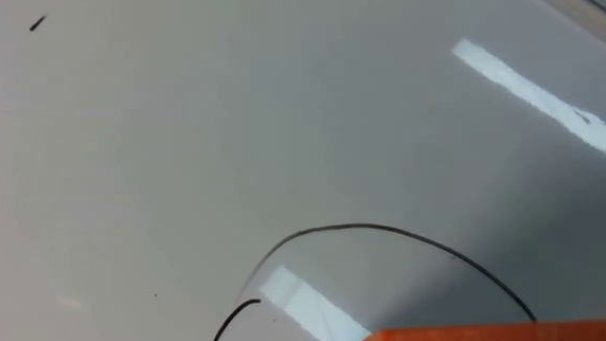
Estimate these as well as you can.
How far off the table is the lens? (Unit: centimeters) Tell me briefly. The camera is 21.4 centimetres above the table.
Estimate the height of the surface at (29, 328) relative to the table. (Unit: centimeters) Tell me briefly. Measured up from the table, the surface at (29, 328) is at 0.0 centimetres.
